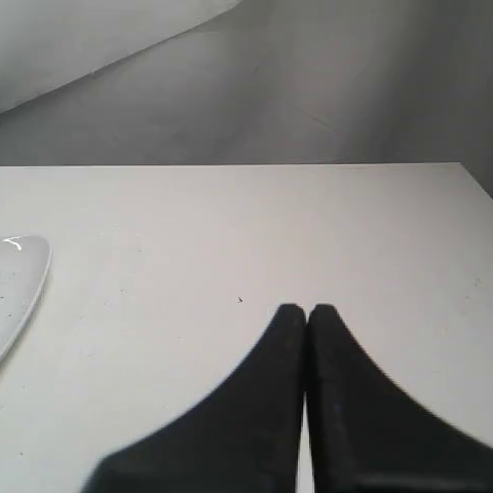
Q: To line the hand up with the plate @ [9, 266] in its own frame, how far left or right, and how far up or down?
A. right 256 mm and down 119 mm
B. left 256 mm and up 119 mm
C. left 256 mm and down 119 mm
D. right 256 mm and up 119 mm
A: C.
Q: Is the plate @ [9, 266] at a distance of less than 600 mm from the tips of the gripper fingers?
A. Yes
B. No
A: A.
